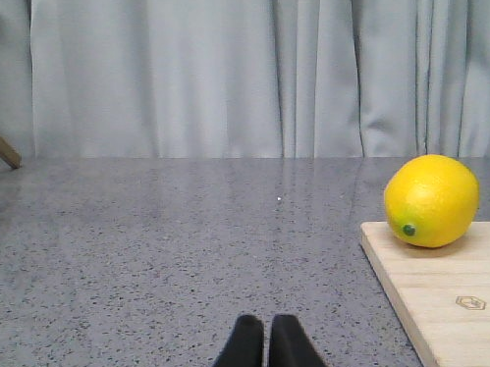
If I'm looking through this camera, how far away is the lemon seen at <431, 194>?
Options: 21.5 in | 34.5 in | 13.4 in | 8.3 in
13.4 in
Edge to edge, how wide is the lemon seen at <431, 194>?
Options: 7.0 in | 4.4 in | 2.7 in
2.7 in
